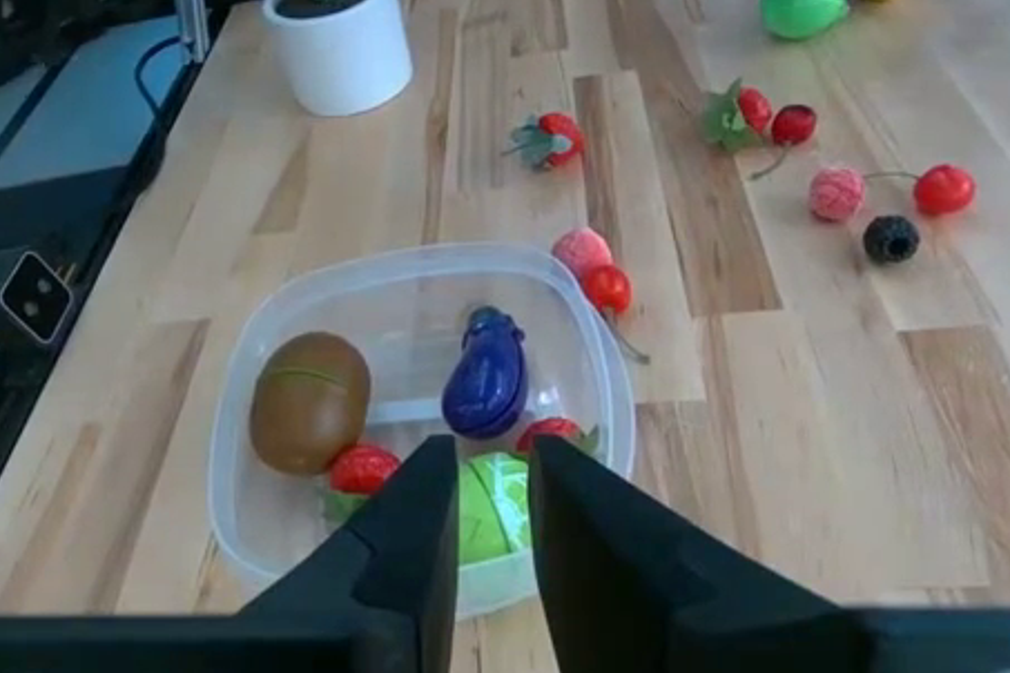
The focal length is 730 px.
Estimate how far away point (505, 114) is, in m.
0.500
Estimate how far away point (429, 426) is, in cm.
34.4
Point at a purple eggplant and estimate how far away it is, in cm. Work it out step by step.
Position in the image: (487, 391)
Endpoints: (458, 364), (527, 389)
Span in pixels = √((527 - 458)² + (389 - 364)²) = 73 px
Actual span ≈ 3.1 cm
Distance from the camera = focal length · actual span / span in pixels = 730 · 3.1 / 73 = 31.0 cm
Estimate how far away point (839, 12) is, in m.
0.466
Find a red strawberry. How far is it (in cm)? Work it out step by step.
Position in the image: (362, 469)
Endpoints: (339, 492), (381, 449)
Span in pixels = √((381 - 339)² + (492 - 449)²) = 60 px
Actual span ≈ 2.5 cm
Distance from the camera = focal length · actual span / span in pixels = 730 · 2.5 / 60 = 30.4 cm
